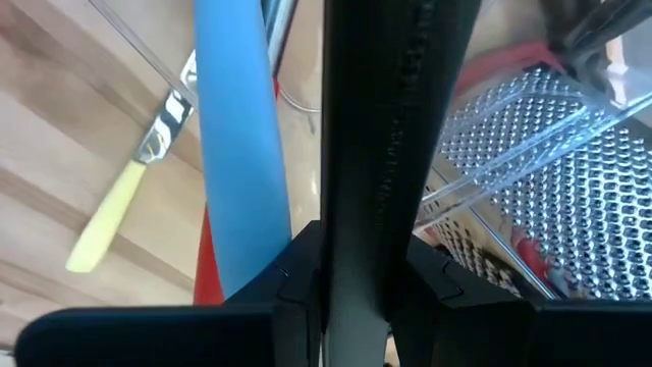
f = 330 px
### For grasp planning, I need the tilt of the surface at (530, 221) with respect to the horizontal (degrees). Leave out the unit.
73

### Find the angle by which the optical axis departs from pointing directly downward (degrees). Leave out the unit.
37

